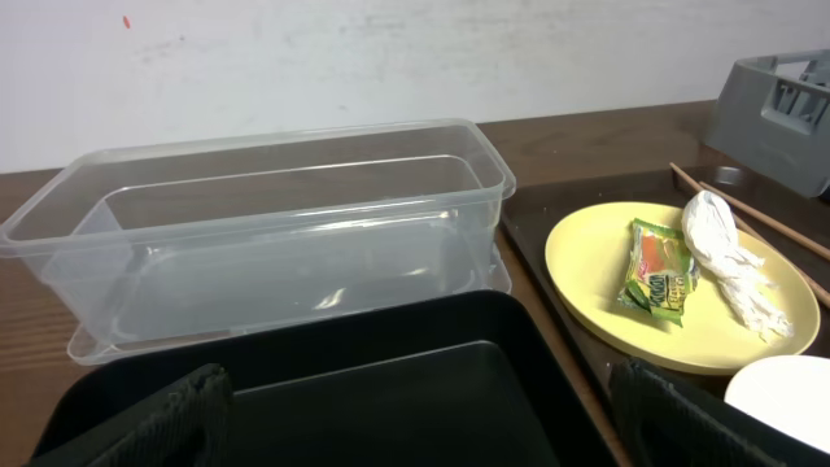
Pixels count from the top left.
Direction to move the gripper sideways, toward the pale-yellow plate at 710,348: right.
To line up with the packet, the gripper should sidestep right.
